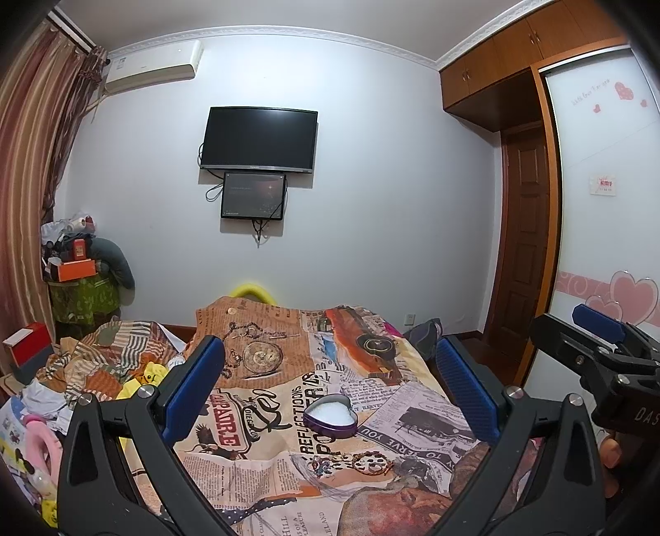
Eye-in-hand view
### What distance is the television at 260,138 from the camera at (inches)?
55.5in

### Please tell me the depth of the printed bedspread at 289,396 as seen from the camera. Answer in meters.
0.487m

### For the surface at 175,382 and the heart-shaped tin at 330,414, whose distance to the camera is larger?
The heart-shaped tin at 330,414

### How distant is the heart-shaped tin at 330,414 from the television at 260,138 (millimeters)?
1528mm

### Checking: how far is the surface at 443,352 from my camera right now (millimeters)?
105mm

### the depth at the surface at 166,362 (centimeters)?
81.4cm

